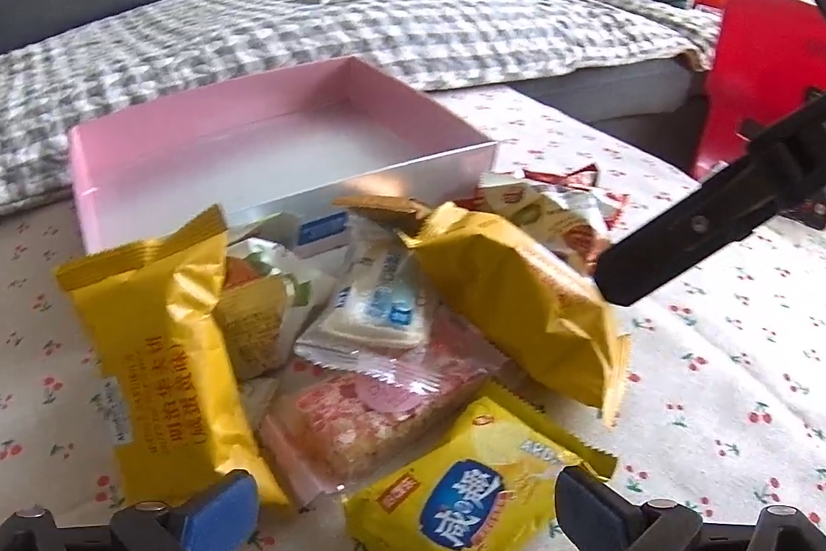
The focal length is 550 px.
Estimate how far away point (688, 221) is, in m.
0.133
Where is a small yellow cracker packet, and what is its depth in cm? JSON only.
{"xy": [467, 533], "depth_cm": 16.7}
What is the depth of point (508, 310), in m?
0.224
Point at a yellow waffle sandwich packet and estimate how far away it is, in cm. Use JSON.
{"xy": [519, 306], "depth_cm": 22.2}
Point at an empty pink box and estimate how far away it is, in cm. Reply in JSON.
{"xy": [128, 159], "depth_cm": 37.7}
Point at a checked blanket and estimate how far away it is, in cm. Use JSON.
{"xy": [276, 27], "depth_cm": 46.4}
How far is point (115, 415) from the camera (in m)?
0.167
